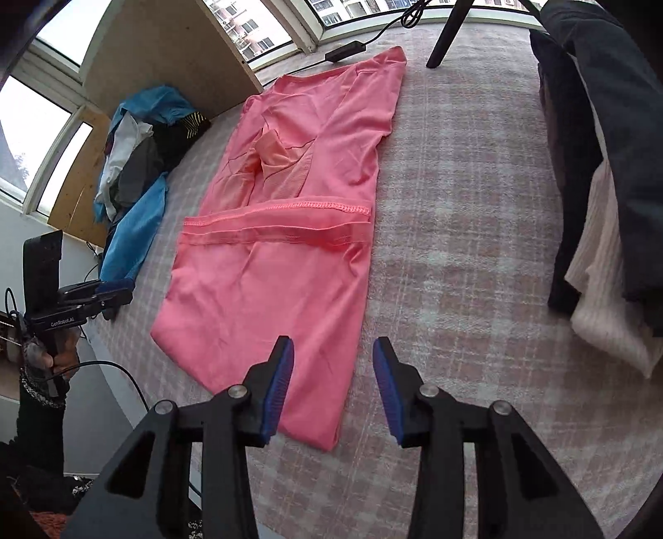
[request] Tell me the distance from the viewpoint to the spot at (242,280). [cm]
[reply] 23.0
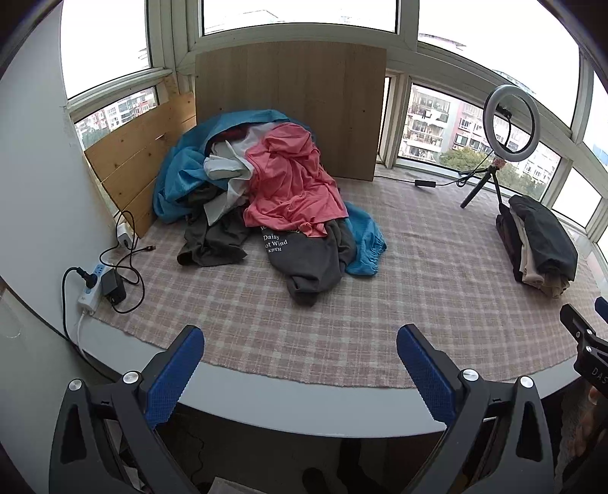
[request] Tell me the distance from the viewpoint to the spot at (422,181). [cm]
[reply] 65.8
